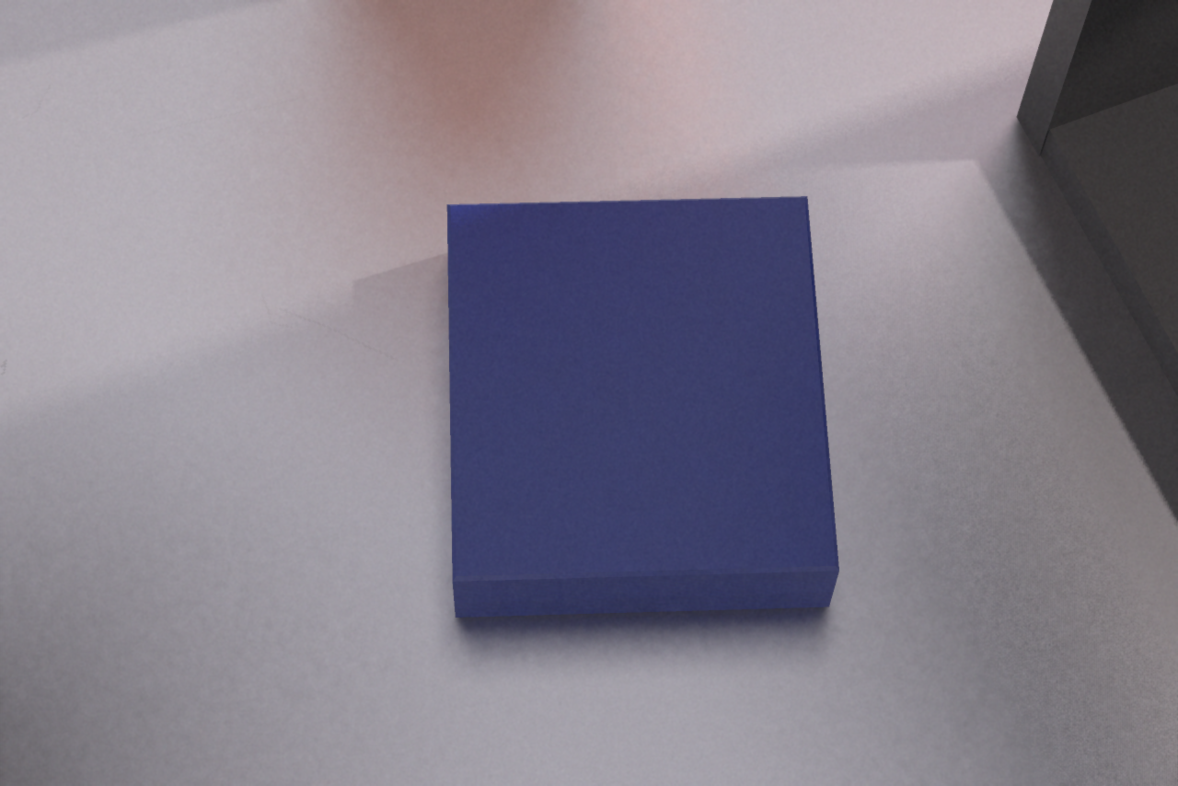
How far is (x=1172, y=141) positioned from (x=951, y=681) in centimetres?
13.7

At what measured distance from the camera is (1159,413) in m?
0.56

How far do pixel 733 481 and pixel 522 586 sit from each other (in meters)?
0.05

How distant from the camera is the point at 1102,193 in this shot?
573 mm

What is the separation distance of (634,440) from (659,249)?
0.150ft

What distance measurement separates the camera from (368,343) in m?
0.57

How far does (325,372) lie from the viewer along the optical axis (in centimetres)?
56.3

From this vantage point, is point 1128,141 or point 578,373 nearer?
point 578,373

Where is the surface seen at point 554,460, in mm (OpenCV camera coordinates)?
(-7, 14, 530)

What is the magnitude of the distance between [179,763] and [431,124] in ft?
0.53

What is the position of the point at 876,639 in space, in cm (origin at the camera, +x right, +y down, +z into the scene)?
(6.0, 5.2, 53.8)

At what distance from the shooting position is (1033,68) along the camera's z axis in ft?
1.89

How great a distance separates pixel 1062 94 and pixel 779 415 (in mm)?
101

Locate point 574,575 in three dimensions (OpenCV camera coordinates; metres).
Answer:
(-0.003, 0.037, 0.520)

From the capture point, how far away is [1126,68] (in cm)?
56.8

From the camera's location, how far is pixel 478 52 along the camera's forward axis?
60.0 centimetres

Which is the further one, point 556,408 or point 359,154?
point 359,154

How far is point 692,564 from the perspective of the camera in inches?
20.50

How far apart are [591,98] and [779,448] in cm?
10.9

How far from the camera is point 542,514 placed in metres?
0.53
